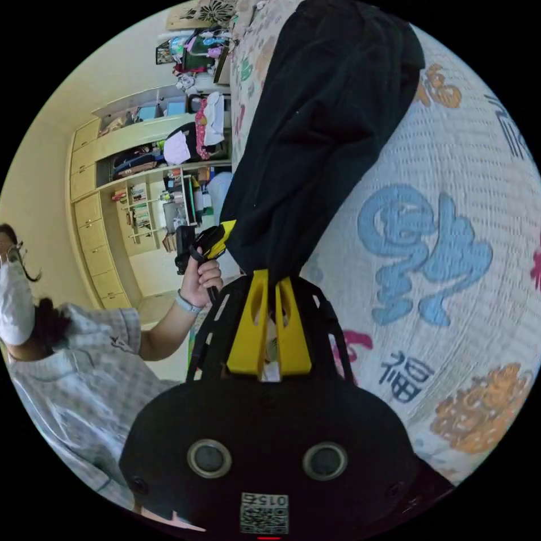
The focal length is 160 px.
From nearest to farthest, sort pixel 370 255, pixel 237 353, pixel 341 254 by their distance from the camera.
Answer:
pixel 237 353, pixel 370 255, pixel 341 254

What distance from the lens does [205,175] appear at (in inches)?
61.87

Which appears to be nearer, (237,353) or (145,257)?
(237,353)

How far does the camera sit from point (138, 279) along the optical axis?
205.0cm

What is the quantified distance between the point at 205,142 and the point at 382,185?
1156 mm

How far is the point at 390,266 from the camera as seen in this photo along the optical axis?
12.1 cm

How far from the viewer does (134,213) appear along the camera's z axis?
64.05 inches

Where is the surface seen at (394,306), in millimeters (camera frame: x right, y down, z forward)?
(117, 33, 120)

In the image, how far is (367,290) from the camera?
0.150m

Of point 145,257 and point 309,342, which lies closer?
point 309,342

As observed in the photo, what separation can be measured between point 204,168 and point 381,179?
6.506ft

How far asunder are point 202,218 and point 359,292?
1.945m

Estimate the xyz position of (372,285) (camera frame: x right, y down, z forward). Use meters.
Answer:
(0.104, 0.015, 0.142)

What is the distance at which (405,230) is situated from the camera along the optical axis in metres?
0.101

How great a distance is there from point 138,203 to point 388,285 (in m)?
2.556

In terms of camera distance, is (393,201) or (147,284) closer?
(393,201)

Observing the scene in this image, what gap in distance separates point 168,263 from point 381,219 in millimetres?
2604

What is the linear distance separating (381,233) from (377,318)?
0.087 meters

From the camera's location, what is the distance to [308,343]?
6.7 centimetres

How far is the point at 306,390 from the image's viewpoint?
0.045 metres

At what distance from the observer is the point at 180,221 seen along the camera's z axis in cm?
179.8

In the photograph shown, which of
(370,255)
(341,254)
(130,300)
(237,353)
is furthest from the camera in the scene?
(130,300)

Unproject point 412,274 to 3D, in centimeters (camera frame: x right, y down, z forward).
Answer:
(11.9, 0.3, 10.1)
